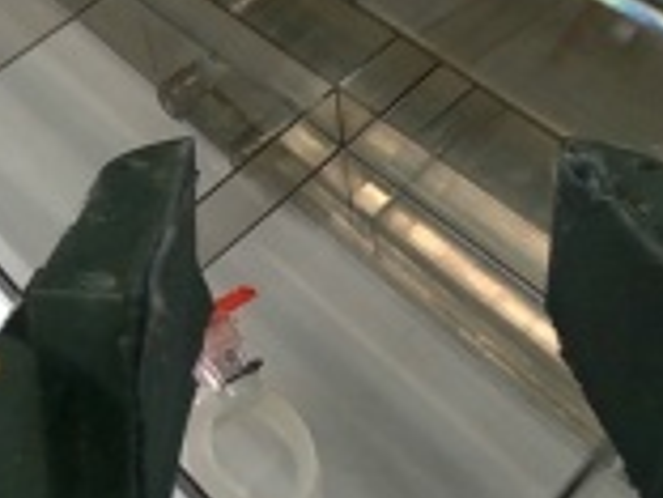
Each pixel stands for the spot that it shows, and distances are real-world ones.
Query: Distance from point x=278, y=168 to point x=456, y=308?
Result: It's about 2.1 inches.
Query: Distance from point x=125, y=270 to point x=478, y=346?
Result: It's about 5.2 inches.
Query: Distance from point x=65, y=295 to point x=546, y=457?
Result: It's about 5.2 inches.
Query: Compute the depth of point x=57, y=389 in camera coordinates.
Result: Maybe 2.8 inches.
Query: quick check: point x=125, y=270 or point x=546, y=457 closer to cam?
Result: Point x=125, y=270 is in front.
